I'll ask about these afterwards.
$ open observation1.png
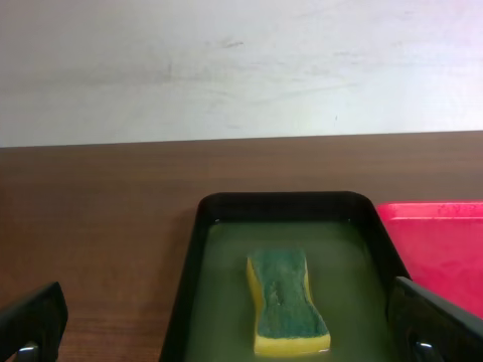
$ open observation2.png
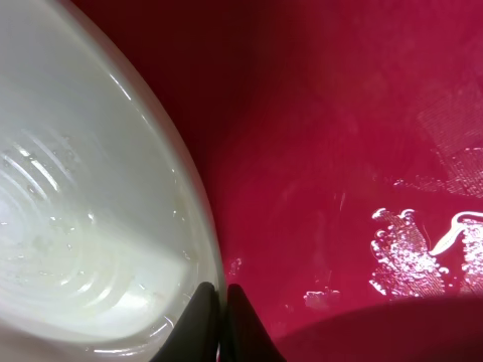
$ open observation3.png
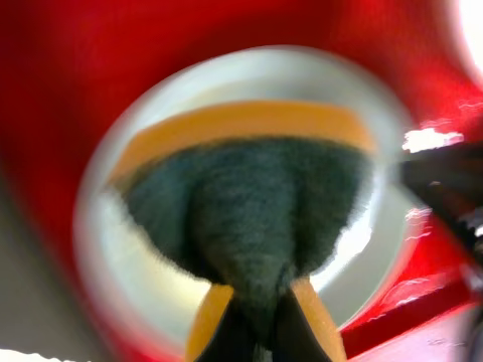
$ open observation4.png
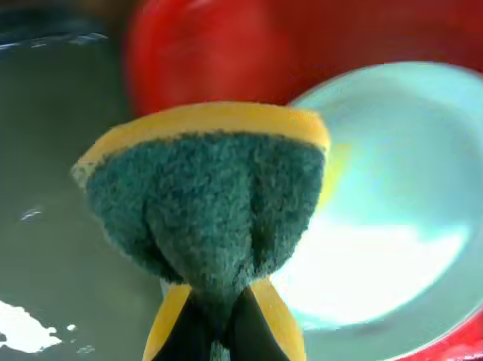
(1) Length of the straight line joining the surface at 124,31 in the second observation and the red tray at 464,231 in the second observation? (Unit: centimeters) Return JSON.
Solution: {"estimate_cm": 9.7}
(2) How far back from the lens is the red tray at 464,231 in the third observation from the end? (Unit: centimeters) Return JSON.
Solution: {"estimate_cm": 8.5}
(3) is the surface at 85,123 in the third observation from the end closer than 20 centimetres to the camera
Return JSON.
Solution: {"estimate": true}
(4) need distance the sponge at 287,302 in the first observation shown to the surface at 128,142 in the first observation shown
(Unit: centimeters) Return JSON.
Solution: {"estimate_cm": 48.1}
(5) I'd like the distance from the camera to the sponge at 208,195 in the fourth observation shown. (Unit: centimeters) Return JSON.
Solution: {"estimate_cm": 7.1}
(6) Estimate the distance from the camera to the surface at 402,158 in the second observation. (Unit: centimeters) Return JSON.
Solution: {"estimate_cm": 7.9}
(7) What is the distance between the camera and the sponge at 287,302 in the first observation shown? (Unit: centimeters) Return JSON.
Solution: {"estimate_cm": 26.5}
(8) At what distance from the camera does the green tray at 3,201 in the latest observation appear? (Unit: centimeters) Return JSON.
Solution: {"estimate_cm": 16.2}
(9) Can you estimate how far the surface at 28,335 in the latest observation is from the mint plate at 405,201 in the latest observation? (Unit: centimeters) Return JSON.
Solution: {"estimate_cm": 24.3}
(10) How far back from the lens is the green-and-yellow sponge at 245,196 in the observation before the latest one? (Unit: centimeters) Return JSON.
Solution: {"estimate_cm": 7.6}
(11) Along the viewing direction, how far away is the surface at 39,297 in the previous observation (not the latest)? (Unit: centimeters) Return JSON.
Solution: {"estimate_cm": 18.3}
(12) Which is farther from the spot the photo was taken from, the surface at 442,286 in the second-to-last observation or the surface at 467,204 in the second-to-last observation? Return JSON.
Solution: {"estimate": "surface at 442,286 in the second-to-last observation"}
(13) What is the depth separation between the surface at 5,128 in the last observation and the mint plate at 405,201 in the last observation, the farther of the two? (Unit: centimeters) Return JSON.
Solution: {"estimate_cm": 5.4}
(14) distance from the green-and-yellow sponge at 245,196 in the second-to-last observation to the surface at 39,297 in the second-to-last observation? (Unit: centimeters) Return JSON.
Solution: {"estimate_cm": 16.4}
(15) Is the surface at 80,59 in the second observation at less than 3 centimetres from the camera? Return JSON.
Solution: {"estimate": false}
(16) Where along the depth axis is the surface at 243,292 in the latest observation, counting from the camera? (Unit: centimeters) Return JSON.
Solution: {"estimate_cm": 7.9}
